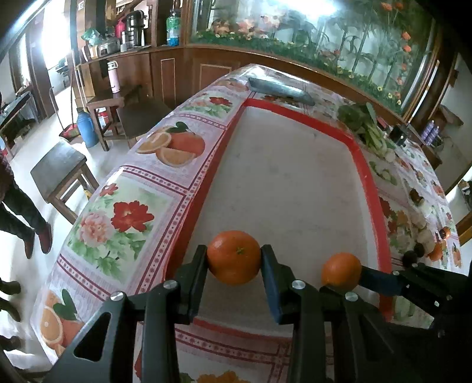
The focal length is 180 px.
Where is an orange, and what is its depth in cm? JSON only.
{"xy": [233, 257], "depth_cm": 10.0}
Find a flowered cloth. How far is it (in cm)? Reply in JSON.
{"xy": [124, 218], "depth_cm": 14.3}
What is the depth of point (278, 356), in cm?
10.2
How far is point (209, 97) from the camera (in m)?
0.284
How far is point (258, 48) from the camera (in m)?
0.854
